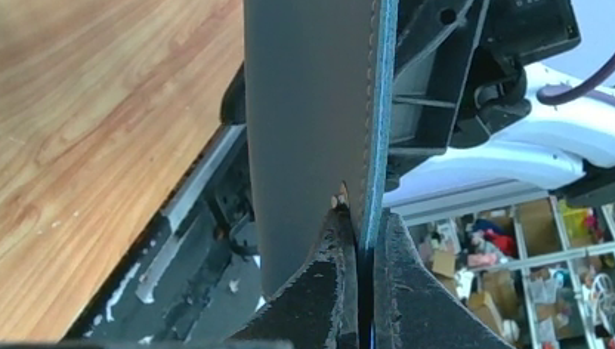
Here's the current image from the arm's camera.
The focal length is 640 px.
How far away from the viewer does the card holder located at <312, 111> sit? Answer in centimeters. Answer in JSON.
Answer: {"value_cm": 14.0}
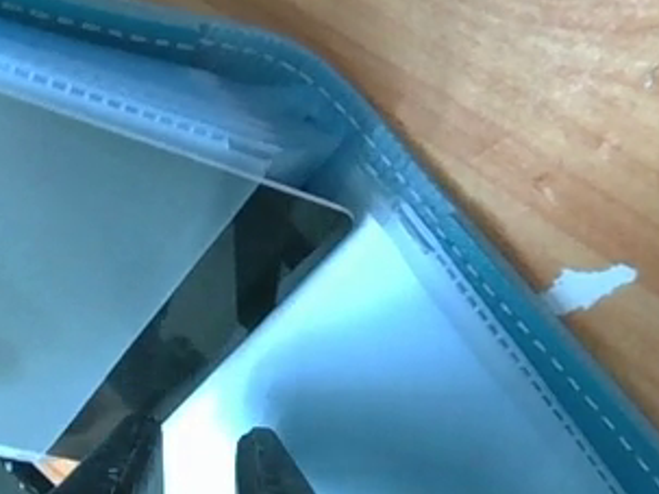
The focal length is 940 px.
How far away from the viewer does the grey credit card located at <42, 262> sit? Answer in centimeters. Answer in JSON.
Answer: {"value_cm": 12.4}
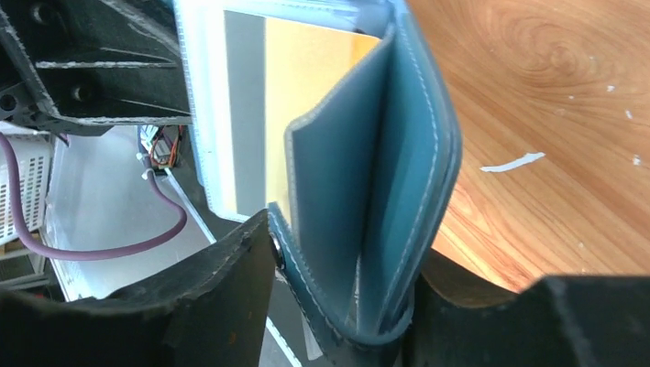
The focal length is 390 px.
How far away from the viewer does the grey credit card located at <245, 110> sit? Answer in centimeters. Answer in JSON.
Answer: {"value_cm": 13.9}
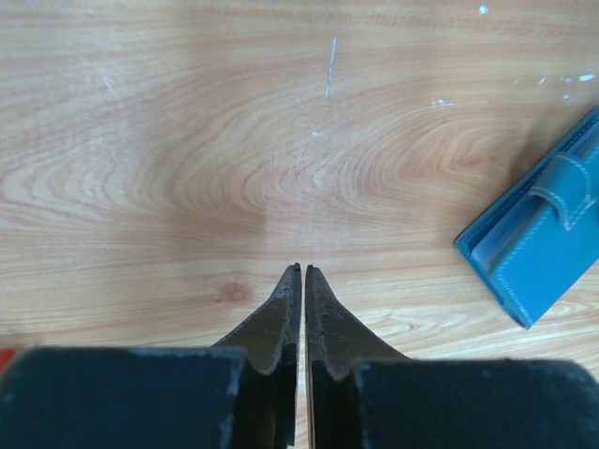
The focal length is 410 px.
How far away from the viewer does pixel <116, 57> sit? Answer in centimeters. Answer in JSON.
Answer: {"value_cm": 14.0}
